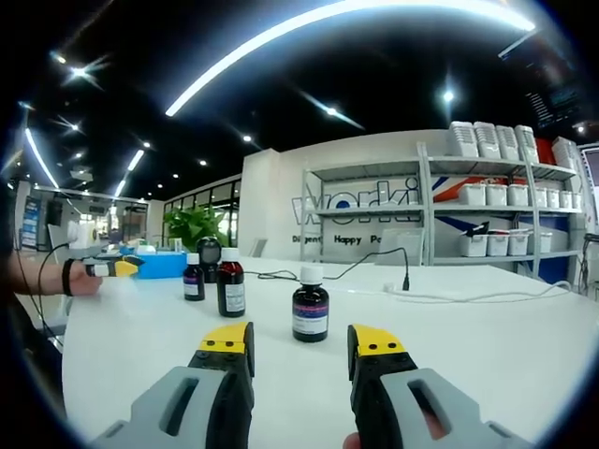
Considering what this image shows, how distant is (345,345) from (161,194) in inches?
304.36

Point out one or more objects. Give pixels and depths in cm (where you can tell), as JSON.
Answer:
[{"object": "short bottle", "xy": [310, 307], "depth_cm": 22.2}, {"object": "cable", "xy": [455, 299]}]

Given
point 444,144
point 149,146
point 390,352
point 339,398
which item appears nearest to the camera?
point 390,352

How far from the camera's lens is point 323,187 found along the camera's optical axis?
118.75 inches

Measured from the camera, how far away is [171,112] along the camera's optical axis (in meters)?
1.91

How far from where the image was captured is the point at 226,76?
5.730 ft

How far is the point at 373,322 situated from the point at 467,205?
2.06m

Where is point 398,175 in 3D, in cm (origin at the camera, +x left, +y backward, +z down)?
(-125.8, -246.5, -77.5)

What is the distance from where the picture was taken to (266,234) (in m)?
3.29

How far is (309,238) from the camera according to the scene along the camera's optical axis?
3045 mm

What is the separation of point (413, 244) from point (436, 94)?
197.4 centimetres

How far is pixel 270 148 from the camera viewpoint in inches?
138.32

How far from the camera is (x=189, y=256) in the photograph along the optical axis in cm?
35.4

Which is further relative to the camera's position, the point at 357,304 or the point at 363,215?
the point at 363,215

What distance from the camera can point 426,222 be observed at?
1.77 meters

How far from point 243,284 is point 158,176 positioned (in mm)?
6196

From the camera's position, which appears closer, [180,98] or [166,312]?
[166,312]

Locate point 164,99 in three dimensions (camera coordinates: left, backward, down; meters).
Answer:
(2.074, -1.811, -1.912)
